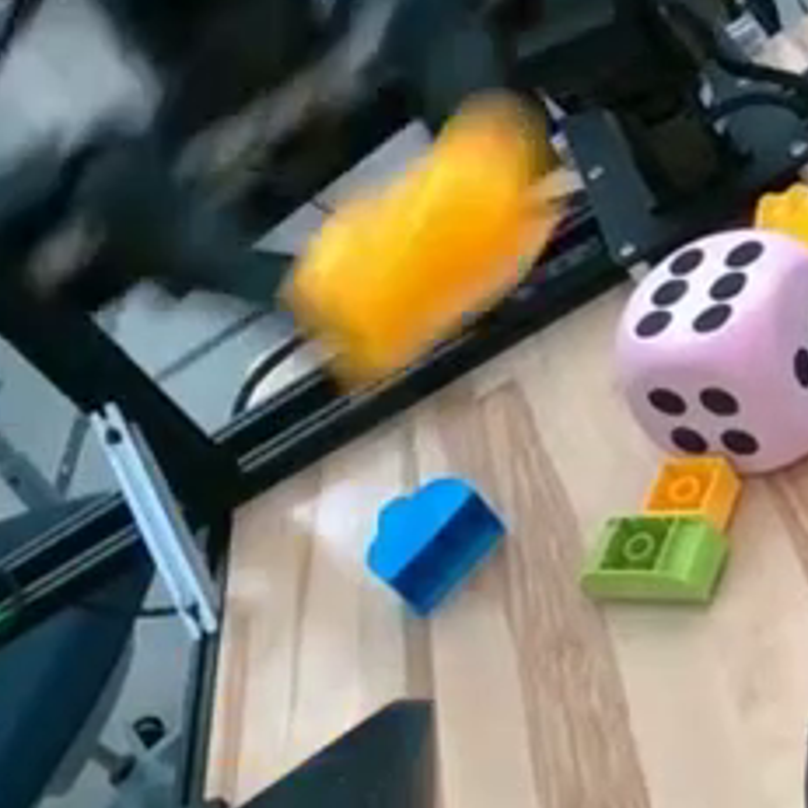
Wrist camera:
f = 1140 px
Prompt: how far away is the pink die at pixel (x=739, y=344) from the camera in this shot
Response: 18 inches

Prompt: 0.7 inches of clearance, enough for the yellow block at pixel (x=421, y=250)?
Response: no

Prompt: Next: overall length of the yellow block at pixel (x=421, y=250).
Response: 3 inches

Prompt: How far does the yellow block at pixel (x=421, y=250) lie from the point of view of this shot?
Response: 12 inches

